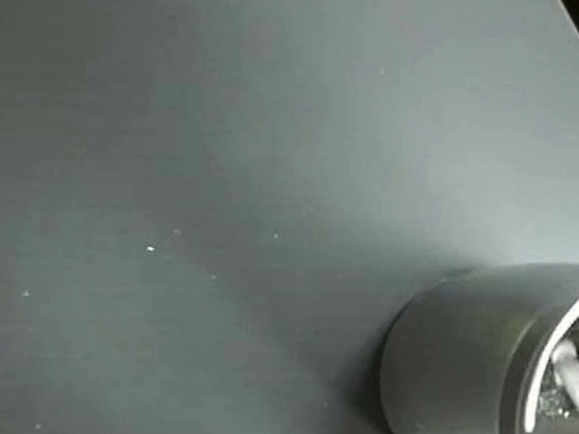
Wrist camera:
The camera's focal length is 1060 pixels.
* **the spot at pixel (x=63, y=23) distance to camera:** 47.1 cm.
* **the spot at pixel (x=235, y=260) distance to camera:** 46.5 cm.
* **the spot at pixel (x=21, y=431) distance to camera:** 45.7 cm.
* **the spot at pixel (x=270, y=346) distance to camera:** 46.2 cm.
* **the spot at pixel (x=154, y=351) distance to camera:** 46.1 cm.
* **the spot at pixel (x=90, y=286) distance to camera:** 46.2 cm.
